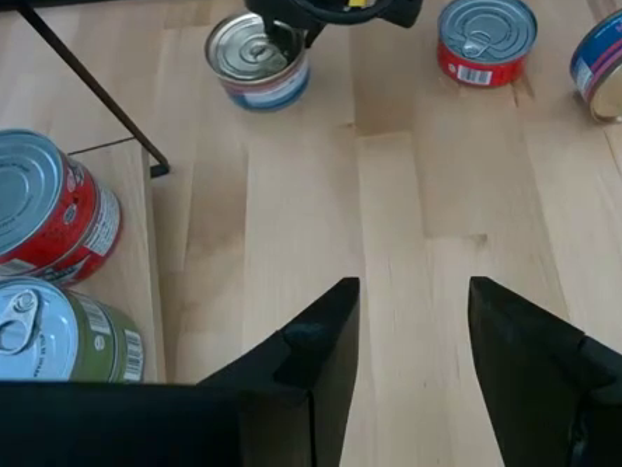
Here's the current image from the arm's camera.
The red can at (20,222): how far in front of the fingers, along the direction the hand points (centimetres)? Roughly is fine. 14 centimetres
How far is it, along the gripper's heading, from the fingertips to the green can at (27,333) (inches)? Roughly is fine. 4 inches
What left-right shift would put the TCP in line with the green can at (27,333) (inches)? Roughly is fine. left by 7 inches
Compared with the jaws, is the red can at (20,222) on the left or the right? left
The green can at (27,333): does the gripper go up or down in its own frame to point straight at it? down
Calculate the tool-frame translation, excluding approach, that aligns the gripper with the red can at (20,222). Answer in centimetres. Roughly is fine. left by 21 centimetres; down by 3 centimetres
